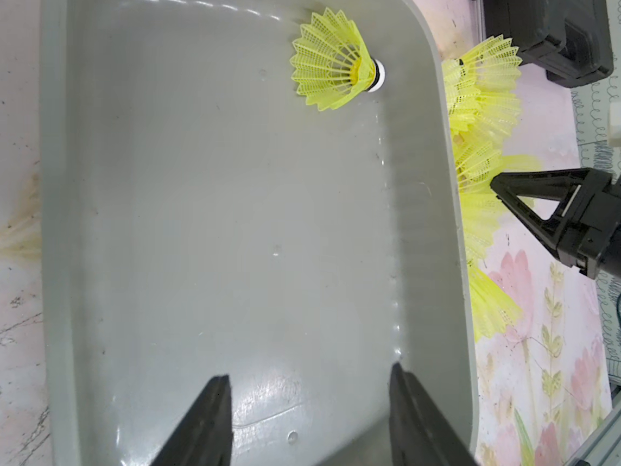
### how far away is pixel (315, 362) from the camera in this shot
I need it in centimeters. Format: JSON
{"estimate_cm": 27.4}

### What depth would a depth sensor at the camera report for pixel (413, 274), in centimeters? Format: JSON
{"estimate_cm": 30.9}

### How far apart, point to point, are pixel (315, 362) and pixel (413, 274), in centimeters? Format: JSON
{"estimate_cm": 10.5}

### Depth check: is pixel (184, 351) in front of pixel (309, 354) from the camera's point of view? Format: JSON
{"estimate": true}

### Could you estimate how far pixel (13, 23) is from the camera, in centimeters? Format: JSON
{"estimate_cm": 17.5}

